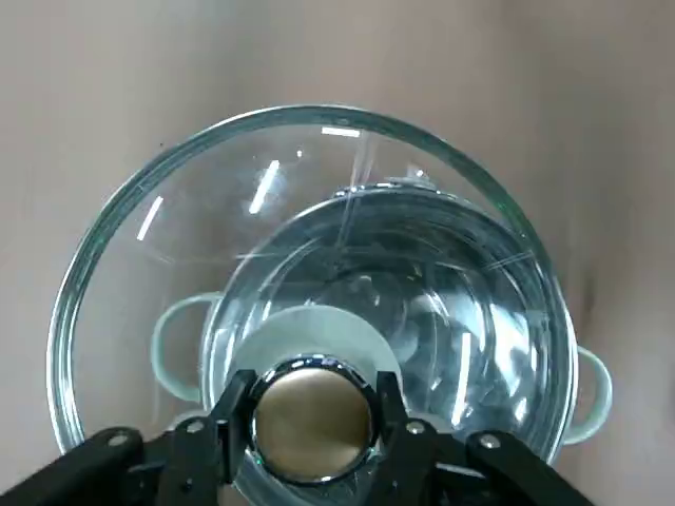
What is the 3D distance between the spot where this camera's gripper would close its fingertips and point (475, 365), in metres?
0.099

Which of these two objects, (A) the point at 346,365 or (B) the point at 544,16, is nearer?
(A) the point at 346,365

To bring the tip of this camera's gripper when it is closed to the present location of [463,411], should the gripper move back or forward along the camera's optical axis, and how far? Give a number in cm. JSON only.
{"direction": "forward", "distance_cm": 5.6}

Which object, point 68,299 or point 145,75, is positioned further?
point 145,75

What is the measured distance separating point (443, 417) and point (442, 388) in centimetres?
1.5

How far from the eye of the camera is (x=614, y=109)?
395mm

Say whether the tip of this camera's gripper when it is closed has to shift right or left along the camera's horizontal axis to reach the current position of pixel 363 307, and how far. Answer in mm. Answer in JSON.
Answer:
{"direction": "right", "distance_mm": 22}

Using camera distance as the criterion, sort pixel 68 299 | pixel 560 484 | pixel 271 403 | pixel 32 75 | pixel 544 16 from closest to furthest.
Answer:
pixel 560 484 < pixel 271 403 < pixel 68 299 < pixel 32 75 < pixel 544 16

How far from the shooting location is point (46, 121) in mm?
363

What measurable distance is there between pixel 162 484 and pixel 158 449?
26 millimetres

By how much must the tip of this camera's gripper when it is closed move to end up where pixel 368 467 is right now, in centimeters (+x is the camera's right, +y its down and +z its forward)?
(2.0, 3.1, 0.2)

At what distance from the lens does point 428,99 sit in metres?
0.383

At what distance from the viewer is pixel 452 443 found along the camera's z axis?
107 mm

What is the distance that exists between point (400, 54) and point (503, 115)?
0.114m

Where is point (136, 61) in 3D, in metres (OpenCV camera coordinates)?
(-0.183, -0.178, 0.366)

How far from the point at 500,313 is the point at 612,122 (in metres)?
0.306

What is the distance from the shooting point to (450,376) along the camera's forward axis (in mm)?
220

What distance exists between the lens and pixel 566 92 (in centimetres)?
39.1

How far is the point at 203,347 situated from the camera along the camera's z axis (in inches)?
9.07

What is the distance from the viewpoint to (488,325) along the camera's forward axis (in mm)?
212

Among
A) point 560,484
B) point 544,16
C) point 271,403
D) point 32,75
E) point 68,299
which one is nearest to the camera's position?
point 560,484

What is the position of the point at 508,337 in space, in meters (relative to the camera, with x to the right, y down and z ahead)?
(0.086, 0.040, 0.207)

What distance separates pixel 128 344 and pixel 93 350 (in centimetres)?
2.7

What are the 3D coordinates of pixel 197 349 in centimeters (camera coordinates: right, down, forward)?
(-11.5, 7.4, 33.3)

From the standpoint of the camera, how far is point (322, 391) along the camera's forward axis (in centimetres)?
13.0
